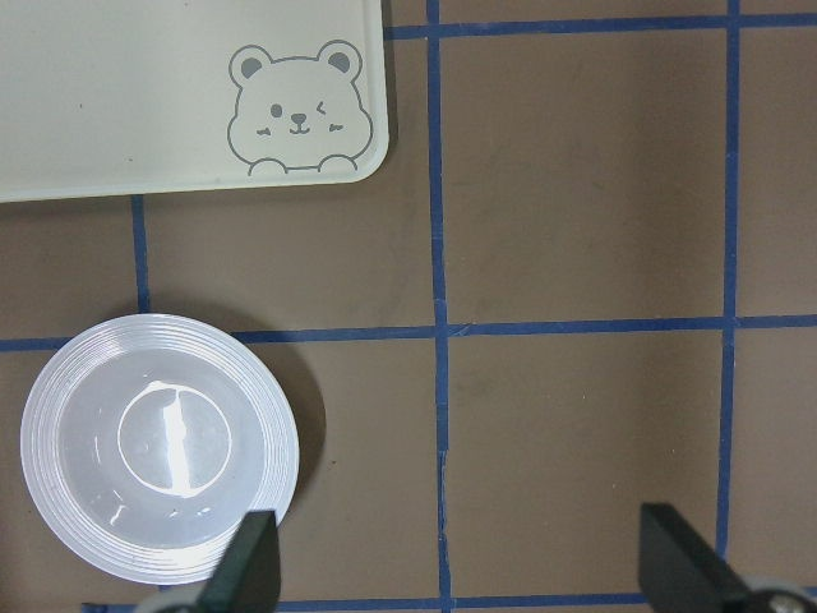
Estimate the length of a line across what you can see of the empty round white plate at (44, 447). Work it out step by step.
True size ≈ 22.3 cm
Edges: (50, 529), (261, 363)
Size in the image = √((261 - 50)² + (529 - 363)²) = 268 px
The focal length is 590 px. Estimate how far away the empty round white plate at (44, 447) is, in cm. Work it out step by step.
Depth = focal length · true size / size in the image = 590 · 22.3 / 268 = 49.1 cm
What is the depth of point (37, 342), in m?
0.50
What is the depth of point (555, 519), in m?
0.51
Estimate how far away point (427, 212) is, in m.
0.48
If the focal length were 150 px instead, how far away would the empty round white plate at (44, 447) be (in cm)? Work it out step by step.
Depth = focal length · true size / size in the image = 150 · 22.3 / 268 = 12.5 cm
